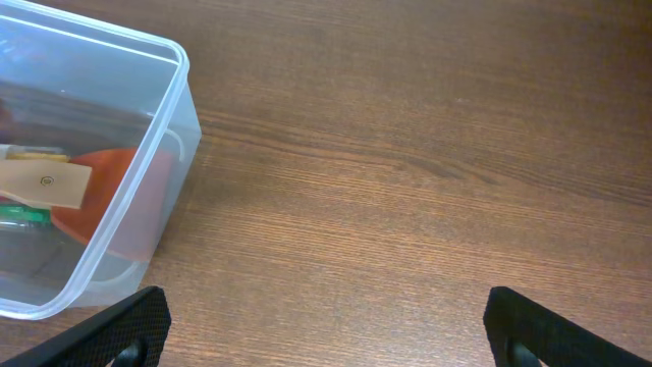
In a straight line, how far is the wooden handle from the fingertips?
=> 0.258 meters
